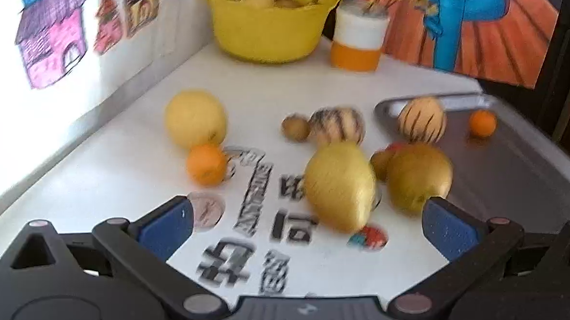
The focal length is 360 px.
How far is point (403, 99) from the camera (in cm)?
44.4
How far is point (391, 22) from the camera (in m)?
0.86
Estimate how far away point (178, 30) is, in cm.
46.2
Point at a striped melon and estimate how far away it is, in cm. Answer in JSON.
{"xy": [421, 119], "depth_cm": 35.7}
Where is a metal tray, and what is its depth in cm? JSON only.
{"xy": [516, 173], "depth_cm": 33.9}
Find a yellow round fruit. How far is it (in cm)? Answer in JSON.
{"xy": [196, 119], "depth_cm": 28.8}
